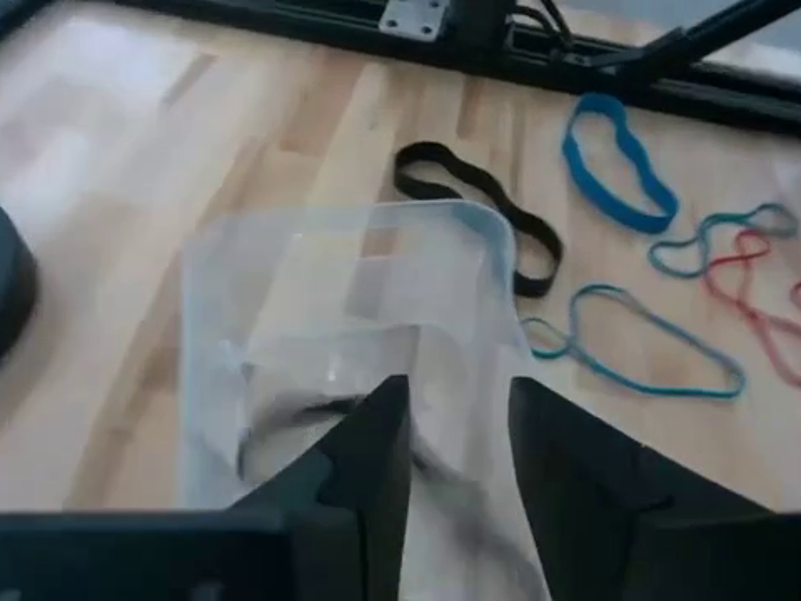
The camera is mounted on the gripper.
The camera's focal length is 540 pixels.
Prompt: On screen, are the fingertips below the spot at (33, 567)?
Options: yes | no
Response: no

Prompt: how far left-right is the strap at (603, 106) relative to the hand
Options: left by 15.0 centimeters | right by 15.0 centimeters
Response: right by 15.0 centimeters

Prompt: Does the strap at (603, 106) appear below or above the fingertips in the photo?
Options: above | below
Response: above

